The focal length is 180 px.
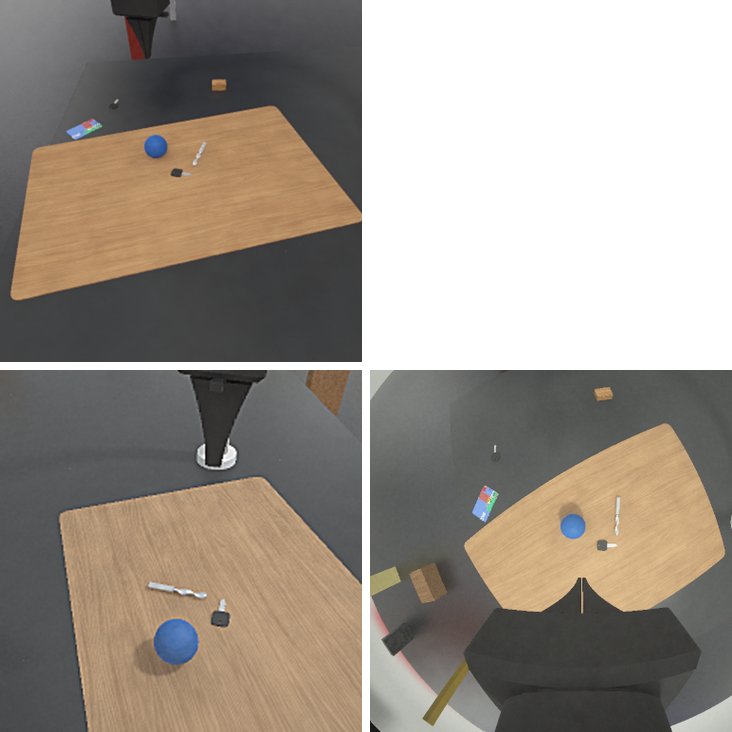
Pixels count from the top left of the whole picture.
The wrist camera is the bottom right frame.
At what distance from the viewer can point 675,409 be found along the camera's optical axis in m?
0.276

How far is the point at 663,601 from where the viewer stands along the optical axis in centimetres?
41.1

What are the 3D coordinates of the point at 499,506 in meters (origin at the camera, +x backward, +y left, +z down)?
(-0.440, 0.139, -0.112)

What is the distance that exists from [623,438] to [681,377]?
356 mm

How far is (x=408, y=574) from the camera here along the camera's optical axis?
1.656m

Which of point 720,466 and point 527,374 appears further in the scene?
point 527,374

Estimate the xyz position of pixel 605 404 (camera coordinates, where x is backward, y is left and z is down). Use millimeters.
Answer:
(-322, -121, -376)

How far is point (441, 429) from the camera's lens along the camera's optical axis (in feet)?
3.869

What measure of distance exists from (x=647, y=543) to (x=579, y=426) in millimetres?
342

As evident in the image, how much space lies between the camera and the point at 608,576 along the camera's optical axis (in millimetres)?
422

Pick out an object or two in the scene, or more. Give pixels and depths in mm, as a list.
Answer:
- key [604, 545]: 403 mm
- card [485, 503]: 445 mm
- ball [573, 527]: 355 mm
- block [603, 393]: 297 mm

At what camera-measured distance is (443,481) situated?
4.193ft

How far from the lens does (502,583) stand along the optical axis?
0.488 m

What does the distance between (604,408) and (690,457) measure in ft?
0.866

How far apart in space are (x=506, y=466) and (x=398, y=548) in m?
2.183

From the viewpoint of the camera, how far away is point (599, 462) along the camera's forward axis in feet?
1.188

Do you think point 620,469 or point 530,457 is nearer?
point 620,469
